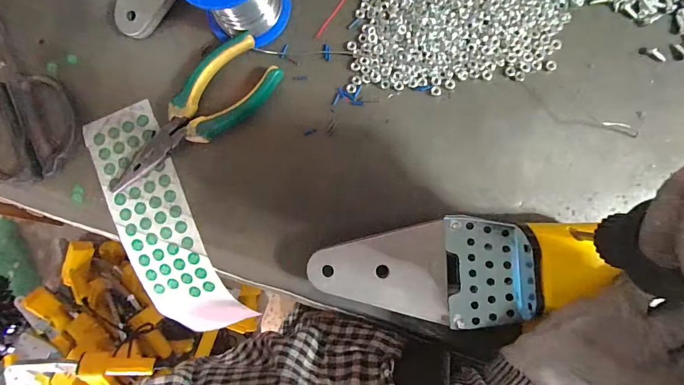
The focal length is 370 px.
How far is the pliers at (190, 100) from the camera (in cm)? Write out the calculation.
Edge pixels: (251, 35), (109, 191)
True span across the line of sight: about 15.9 cm
Apparent span = sqrt((251 - 109)^2 + (191 - 35)^2) = 211 px
Depth = focal length * true span / apparent span = 370 * 15.9 / 211 = 27.9 cm
